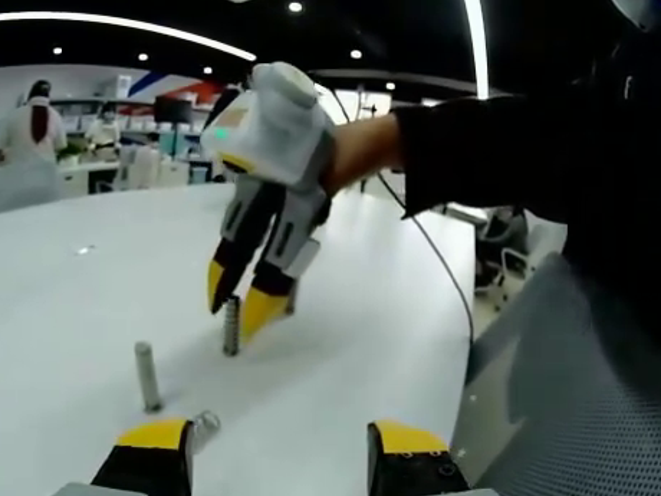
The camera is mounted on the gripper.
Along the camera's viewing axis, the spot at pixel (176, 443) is 74 millimetres out.
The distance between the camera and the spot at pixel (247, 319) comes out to 233 millimetres.
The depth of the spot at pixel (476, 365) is 326 millimetres.
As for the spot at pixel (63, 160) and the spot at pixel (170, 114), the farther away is the spot at pixel (170, 114).
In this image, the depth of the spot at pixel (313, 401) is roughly 224 millimetres.
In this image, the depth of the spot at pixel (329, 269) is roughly 530 millimetres.
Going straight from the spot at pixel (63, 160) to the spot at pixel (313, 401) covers 3537 millimetres.
